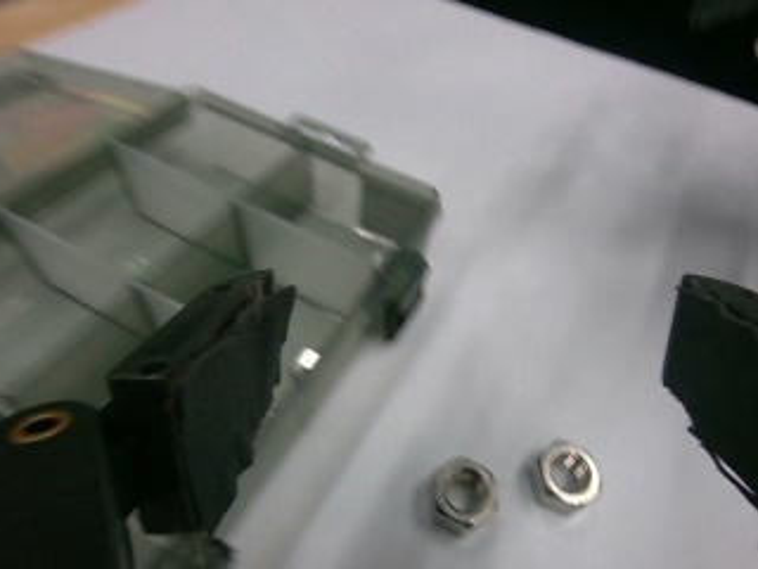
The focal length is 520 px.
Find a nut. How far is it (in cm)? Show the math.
Location: (465, 499)
Opposite edges: (434, 496), (496, 496)
Apparent size = 496 − 434 = 62 px
True size ≈ 2.0 cm
Distance = focal length × true size ÷ apparent size = 520 × 2.0 ÷ 62 = 16.8 cm
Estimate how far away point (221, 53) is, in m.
0.330
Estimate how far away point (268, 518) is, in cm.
16.4
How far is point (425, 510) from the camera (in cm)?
17.2
